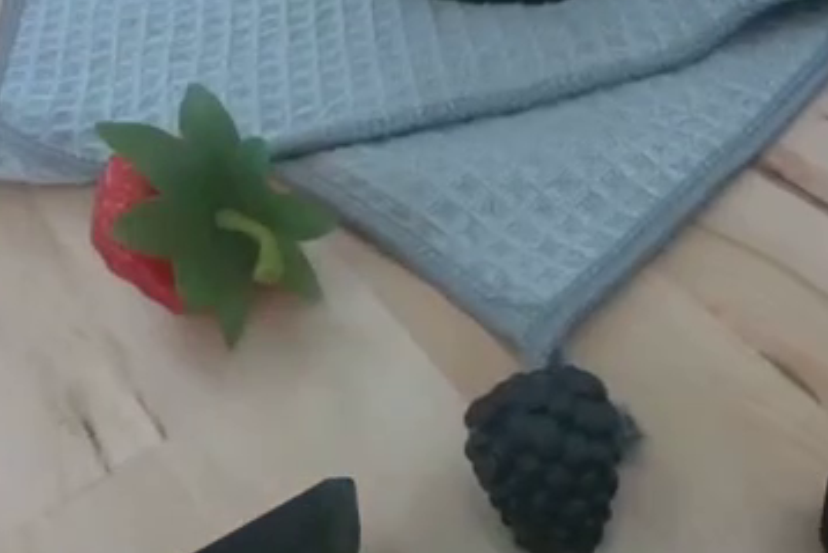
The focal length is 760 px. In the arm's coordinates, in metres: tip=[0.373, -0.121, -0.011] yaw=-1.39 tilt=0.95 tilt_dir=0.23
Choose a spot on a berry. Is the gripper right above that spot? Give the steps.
Berry: at (549, 426)
Going straight down, the gripper lands at: (595, 503)
Gap right in the picture ≈ -0.005 m
Gap up in the picture ≈ 0.005 m
Picture right, in the arm's axes = (cos(yaw), sin(yaw)) = (cos(-1.39), sin(-1.39)) = (0.180, -0.984)
Picture up, in the arm's axes = (-sin(yaw), cos(yaw)) = (0.984, 0.180)
Move = gap right × picture right + gap up × picture up = -0.005 × (0.180, -0.984) + 0.005 × (0.984, 0.180) = (0.004, 0.006) m
Target = tip + move = (0.373, -0.121) + (0.004, 0.006) = (0.377, -0.115) m
Distance to move = √(0.004² + 0.006²) = 0.007 m
Lined up (within 0.02 m)? 0.007 < 0.02, so yes
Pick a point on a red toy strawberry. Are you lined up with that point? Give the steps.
Red toy strawberry: at (200, 230)
Going straight down, the gripper lands at: (595, 503)
Gap right in the picture ≈ -0.062 m
Gap up in the picture ≈ 0.044 m
Picture right, in the arm's axes = (cos(yaw), sin(yaw)) = (cos(-1.39), sin(-1.39)) = (0.180, -0.984)
Picture up, in the arm's axes = (-sin(yaw), cos(yaw)) = (0.984, 0.180)
Move = gap right × picture right + gap up × picture up = -0.062 × (0.180, -0.984) + 0.044 × (0.984, 0.180) = (0.032, 0.069) m
Target = tip + move = (0.373, -0.121) + (0.032, 0.069) = (0.405, -0.052) m
Distance to move = √(0.032² + 0.069²) = 0.076 m
Lined up (within 0.02 m)? 0.076 ≥ 0.02, so no
